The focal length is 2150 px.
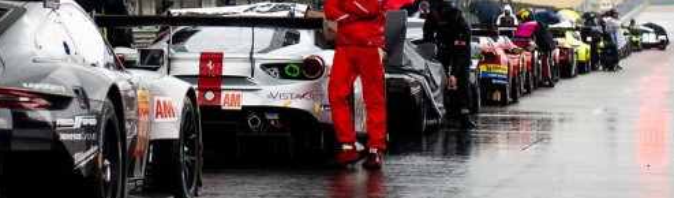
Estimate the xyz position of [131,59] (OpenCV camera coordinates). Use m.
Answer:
(-1.05, -0.20, 11.02)

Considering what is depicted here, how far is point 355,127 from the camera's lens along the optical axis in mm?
15983

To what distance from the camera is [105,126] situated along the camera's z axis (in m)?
9.76

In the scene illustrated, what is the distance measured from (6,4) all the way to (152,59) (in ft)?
13.8

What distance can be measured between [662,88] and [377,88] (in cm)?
2101

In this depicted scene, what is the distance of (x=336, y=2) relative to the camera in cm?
1544

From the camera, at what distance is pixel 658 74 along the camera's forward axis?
46091 mm

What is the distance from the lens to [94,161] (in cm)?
949

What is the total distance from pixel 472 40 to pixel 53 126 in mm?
19660

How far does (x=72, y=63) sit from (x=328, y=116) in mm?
6065

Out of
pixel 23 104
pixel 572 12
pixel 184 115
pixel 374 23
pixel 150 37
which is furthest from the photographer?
pixel 572 12

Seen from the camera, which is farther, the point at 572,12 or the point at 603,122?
the point at 572,12

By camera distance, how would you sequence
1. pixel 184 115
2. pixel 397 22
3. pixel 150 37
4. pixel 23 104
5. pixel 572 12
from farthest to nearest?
pixel 572 12, pixel 150 37, pixel 397 22, pixel 184 115, pixel 23 104

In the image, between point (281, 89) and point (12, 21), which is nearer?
point (12, 21)

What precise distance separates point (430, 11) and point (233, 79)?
25.0ft

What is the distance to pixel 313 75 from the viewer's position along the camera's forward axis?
623 inches

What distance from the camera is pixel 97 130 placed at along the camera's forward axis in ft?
31.2

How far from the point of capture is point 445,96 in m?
23.8

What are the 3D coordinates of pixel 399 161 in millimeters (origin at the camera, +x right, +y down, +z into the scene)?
(466, 472, 16298)

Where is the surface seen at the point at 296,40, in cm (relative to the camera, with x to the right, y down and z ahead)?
(-30, -44, 1612)

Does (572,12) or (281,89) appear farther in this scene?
(572,12)

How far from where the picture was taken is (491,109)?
2718 centimetres

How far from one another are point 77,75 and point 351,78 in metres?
6.10
